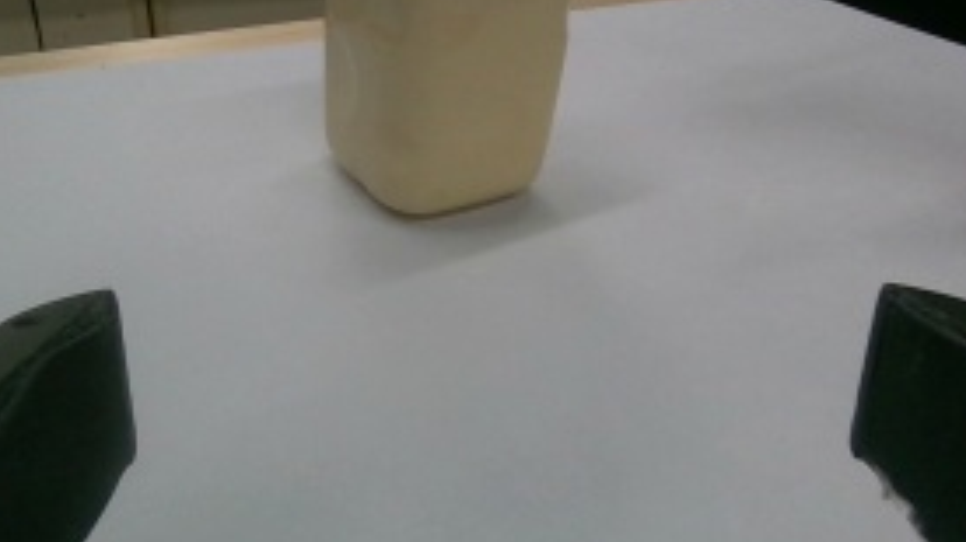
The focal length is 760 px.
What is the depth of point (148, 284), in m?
0.275
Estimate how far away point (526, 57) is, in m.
0.295
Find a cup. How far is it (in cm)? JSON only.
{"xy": [446, 19], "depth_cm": 26.7}
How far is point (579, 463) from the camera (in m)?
0.221
